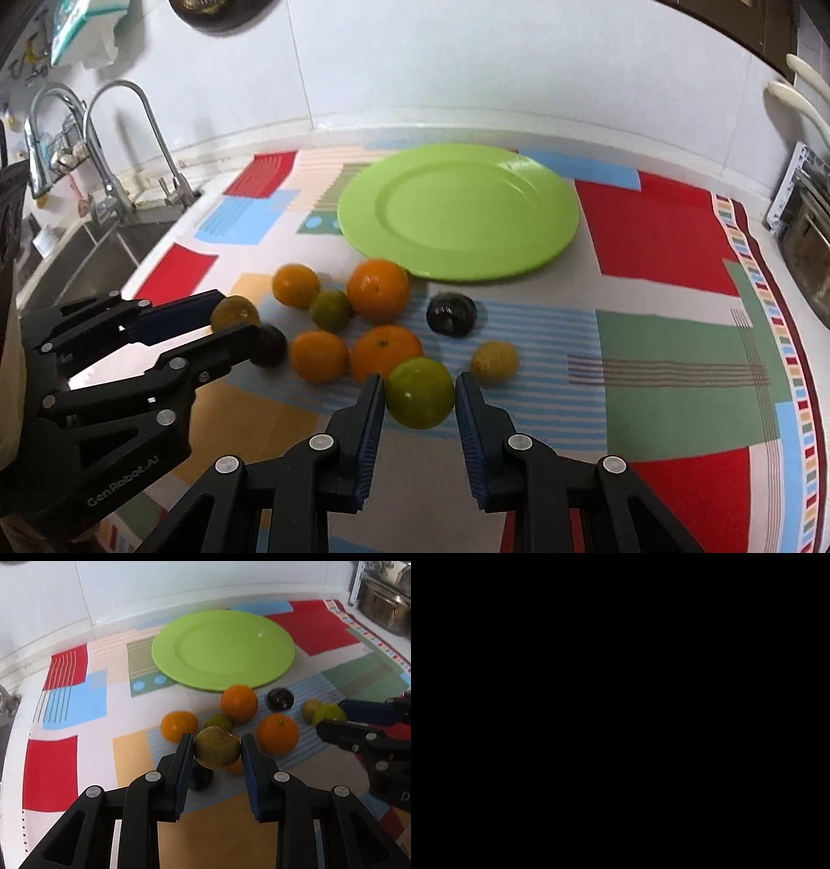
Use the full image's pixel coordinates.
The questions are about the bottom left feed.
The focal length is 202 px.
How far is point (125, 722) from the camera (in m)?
0.219
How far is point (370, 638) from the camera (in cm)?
37.0
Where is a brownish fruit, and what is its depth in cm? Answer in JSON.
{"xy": [217, 747], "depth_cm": 10.8}
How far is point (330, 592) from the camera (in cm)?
46.9
